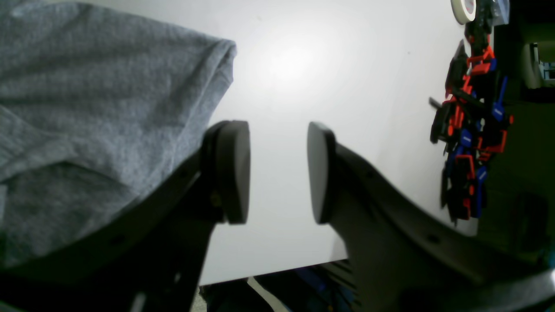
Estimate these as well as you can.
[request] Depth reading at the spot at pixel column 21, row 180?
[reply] 0.143 m
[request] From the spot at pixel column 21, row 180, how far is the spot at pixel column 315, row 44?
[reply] 0.302 m
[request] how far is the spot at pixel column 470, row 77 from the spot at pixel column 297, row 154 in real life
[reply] 0.547 m
